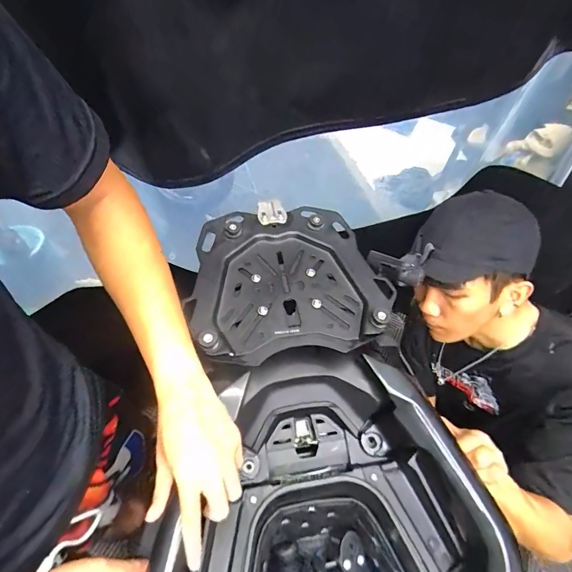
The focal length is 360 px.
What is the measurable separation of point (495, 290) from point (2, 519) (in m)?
0.681

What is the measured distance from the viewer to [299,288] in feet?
1.733

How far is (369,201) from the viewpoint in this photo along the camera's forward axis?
2.400 meters

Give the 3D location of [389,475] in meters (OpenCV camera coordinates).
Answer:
(0.137, 0.251, 0.481)

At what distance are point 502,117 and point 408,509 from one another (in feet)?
4.265

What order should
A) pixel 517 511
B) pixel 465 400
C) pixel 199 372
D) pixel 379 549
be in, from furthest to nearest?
pixel 465 400, pixel 517 511, pixel 379 549, pixel 199 372

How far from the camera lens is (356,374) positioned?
0.514m

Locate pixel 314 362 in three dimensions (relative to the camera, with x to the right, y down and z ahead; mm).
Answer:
(40, 108, 509)

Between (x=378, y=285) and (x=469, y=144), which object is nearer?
(x=378, y=285)

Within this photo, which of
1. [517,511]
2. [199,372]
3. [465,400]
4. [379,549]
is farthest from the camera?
[465,400]

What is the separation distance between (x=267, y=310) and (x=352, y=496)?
0.280 meters

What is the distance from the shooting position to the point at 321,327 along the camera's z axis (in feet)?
1.602

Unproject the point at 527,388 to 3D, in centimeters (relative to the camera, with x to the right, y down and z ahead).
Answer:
(46.0, 19.6, 69.2)

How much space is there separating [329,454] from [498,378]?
429 mm

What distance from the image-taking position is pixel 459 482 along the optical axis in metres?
0.441

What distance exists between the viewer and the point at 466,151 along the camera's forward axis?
1558 mm

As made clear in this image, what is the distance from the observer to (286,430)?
51.1 cm

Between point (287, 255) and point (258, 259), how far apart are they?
4.7 centimetres

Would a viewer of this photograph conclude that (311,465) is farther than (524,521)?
No

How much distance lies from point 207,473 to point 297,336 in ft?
0.625

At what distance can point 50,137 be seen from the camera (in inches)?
11.03

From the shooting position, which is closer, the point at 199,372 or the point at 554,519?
the point at 199,372

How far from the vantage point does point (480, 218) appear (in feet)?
1.971
